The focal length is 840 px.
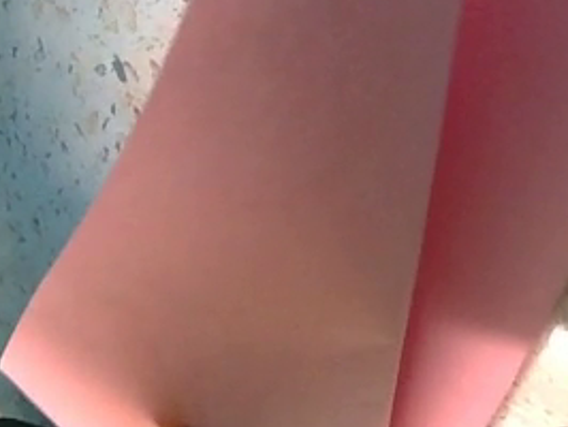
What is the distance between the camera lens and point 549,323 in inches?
3.99

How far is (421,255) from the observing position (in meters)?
0.110

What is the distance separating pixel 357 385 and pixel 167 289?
0.026 meters

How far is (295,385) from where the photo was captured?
0.100 m

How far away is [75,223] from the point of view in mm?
177

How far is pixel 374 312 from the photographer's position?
0.312ft

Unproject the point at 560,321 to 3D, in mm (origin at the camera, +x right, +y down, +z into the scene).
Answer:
(34, 13, 100)

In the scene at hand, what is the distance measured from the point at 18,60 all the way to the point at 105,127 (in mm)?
32

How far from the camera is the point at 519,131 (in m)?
0.096

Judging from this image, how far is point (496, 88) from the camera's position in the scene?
0.317 feet

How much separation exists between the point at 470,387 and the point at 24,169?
0.381ft

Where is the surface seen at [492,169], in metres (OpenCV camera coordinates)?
(0.025, -0.005, 0.100)

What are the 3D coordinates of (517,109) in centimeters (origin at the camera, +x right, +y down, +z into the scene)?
(2.7, -1.2, 9.6)

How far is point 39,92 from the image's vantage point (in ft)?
0.573

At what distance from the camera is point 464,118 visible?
0.330 ft

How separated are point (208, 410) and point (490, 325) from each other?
1.44 inches
